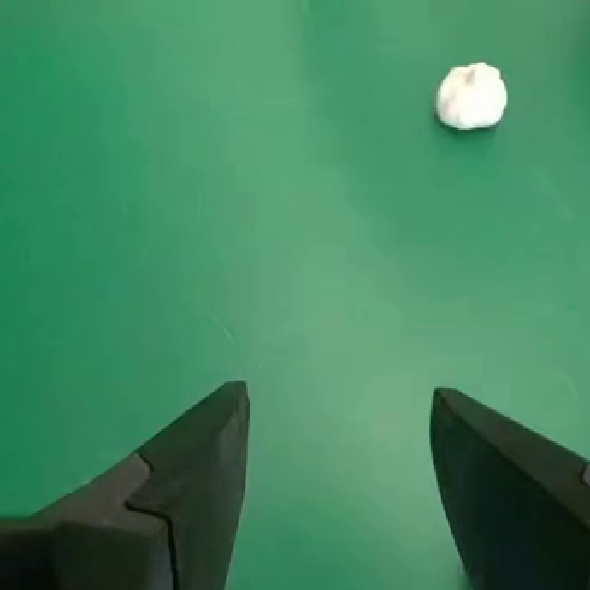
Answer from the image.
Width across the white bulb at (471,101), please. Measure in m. 0.034
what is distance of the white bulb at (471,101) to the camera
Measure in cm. 27.6
